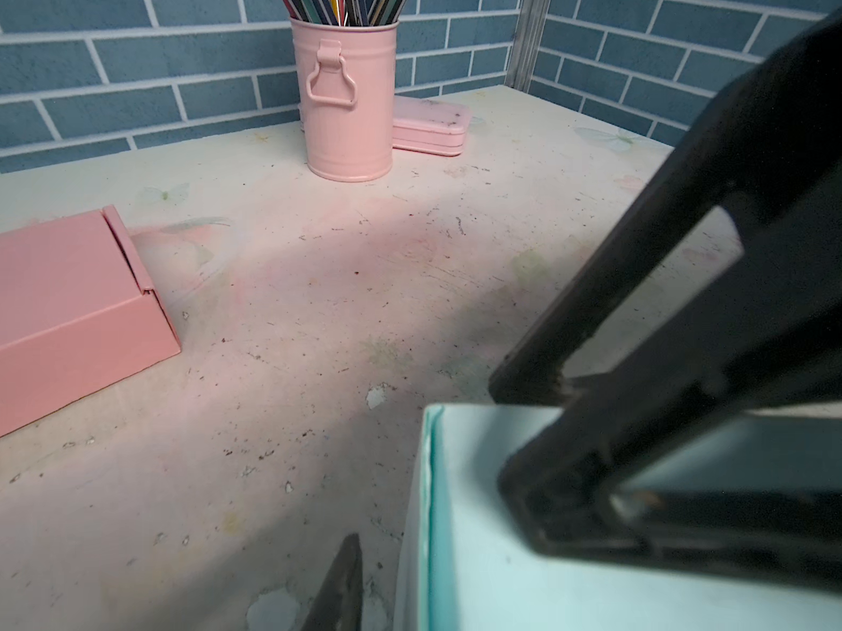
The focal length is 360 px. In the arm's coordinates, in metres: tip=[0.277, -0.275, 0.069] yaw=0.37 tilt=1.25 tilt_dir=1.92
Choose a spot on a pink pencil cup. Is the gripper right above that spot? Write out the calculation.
Pink pencil cup: pixel (344, 58)
Going straight down, the gripper lands at: (381, 605)
Error right in the picture ≈ -0.044 m
Error up in the picture ≈ 0.331 m
Picture right, in the arm's axes = (cos(yaw), sin(yaw)) = (cos(0.37), sin(0.37)) = (0.932, 0.362)
Picture up, in the arm's axes = (-sin(yaw), cos(yaw)) = (-0.362, 0.932)
Move = error right × picture right + error up × picture up = -0.044 × (0.932, 0.362) + 0.331 × (-0.362, 0.932) = (-0.161, 0.293) m
Target = tip + move = (0.277, -0.275) + (-0.161, 0.293) = (0.116, 0.018) m
Distance to move = √((-0.161)² + 0.293²) = 0.334 m
Lined up (within 0.02 m)? 0.334 ≥ 0.02, so no
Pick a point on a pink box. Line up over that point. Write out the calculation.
Pink box: pixel (32, 317)
Going straight down, the gripper lands at: (381, 605)
Error right in the picture ≈ -0.170 m
Error up in the picture ≈ 0.099 m
Picture right, in the arm's axes = (cos(yaw), sin(yaw)) = (cos(0.37), sin(0.37)) = (0.932, 0.362)
Picture up, in the arm's axes = (-sin(yaw), cos(yaw)) = (-0.362, 0.932)
Move = error right × picture right + error up × picture up = -0.170 × (0.932, 0.362) + 0.099 × (-0.362, 0.932) = (-0.194, 0.031) m
Target = tip + move = (0.277, -0.275) + (-0.194, 0.031) = (0.083, -0.244) m
Distance to move = √((-0.194)² + 0.031²) = 0.196 m
Lined up already (within 0.02 m)? 0.196 ≥ 0.02, so no
